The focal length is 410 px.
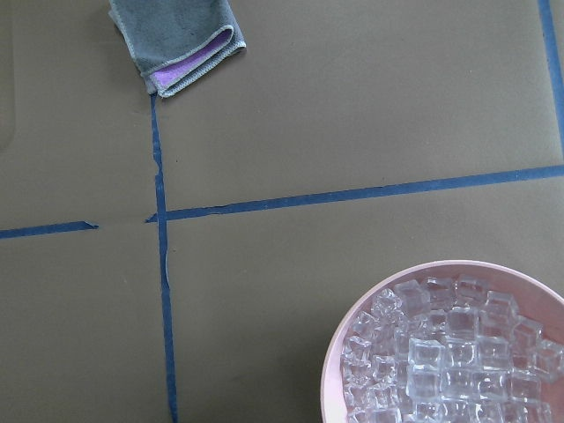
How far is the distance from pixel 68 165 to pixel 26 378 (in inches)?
9.46

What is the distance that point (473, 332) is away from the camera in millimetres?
330

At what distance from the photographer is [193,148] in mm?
438

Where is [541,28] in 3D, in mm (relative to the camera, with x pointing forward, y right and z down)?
(390, 249, -175)

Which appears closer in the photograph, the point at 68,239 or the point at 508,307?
the point at 508,307

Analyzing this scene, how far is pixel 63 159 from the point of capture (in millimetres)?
462

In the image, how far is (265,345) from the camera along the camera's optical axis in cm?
40.9

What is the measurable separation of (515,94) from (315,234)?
23.4 cm

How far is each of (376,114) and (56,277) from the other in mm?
387

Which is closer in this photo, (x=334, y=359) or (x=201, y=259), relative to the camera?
(x=334, y=359)

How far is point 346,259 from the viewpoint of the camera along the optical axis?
0.40 metres

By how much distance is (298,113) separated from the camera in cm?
42.3

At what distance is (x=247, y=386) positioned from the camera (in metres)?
0.41

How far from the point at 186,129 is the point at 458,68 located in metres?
0.28

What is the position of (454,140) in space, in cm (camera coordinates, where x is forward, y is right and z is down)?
(39.6, 16.6, -6.8)

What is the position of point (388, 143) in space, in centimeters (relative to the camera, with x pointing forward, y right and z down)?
(40.6, 10.5, -6.7)

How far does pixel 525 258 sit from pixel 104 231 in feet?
1.40

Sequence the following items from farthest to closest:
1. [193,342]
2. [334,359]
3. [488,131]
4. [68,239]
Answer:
[68,239] > [193,342] > [488,131] > [334,359]

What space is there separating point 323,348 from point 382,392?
0.08m

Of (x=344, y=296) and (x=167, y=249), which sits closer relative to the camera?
(x=344, y=296)

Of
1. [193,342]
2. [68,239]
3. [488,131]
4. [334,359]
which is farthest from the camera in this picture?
[68,239]

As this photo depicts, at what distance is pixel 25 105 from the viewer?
475 millimetres

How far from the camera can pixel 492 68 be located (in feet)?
1.30
